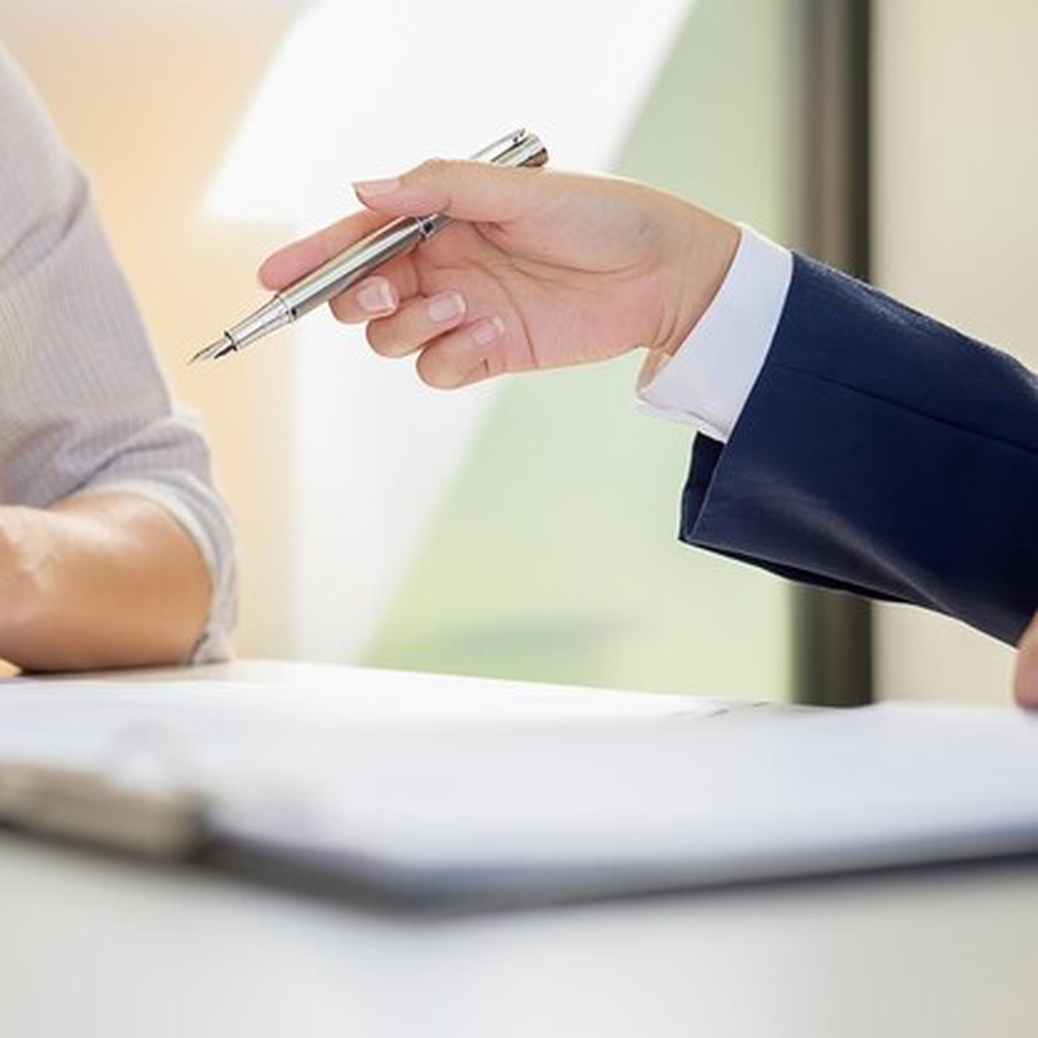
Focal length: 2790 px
The breadth of the silver pen at [362, 257] is about ten millimetres.
The length of the silver pen at [362, 257] is about one hundred thirty-four millimetres.
